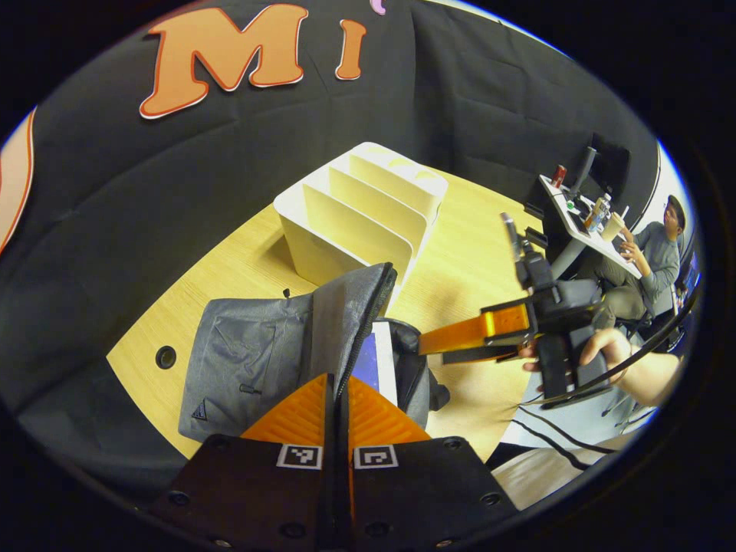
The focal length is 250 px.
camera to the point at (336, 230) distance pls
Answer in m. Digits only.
0.458
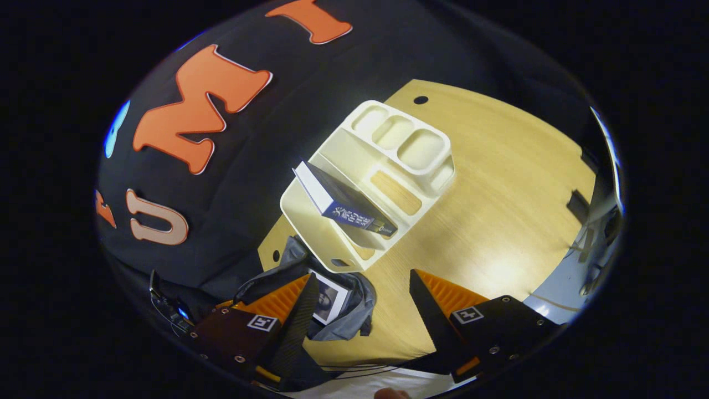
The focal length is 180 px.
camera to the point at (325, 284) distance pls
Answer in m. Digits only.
0.416
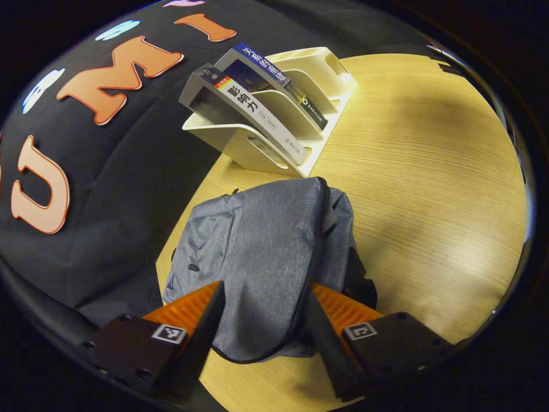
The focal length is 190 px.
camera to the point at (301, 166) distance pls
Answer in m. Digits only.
0.326
